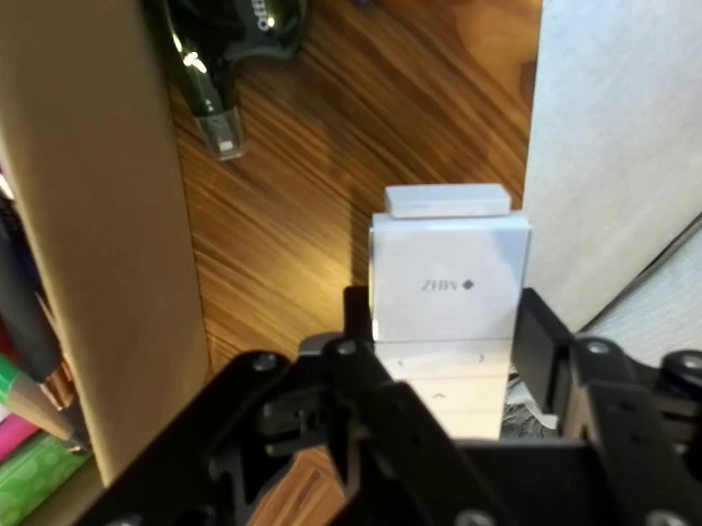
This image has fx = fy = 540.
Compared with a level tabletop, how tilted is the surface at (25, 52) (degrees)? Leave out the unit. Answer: 90
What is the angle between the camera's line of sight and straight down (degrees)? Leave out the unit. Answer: 27
